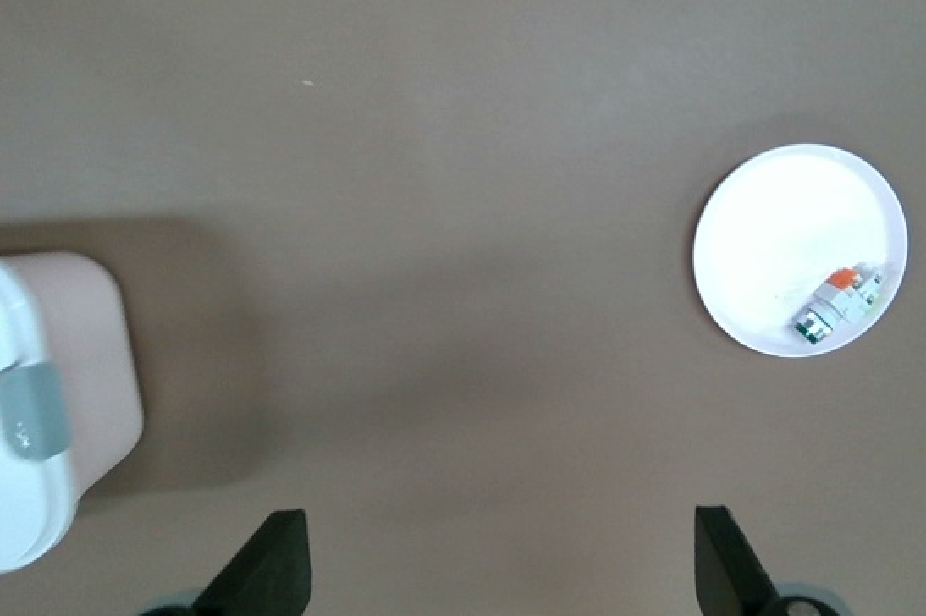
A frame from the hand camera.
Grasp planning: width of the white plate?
It's about 186 millimetres across.
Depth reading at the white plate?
Somewhere near 566 millimetres.
